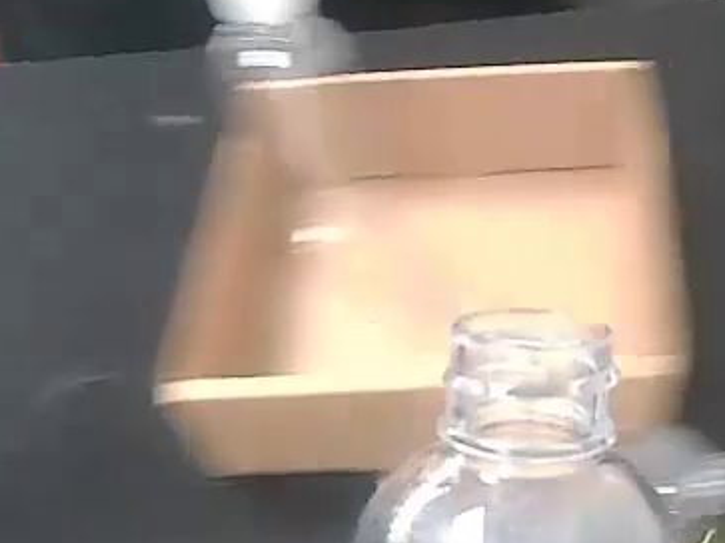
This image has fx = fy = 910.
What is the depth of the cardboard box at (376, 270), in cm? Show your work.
Actual size ≈ 20.1 cm
Endpoints: (180, 281), (679, 254)
Size in the image = √((679 - 180)² + (281 - 254)²) = 500 px
Distance = focal length × actual size / size in the image = 910 × 20.1 / 500 = 36.6 cm
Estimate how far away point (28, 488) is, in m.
0.33
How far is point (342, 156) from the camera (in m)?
0.39
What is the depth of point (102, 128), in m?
0.42
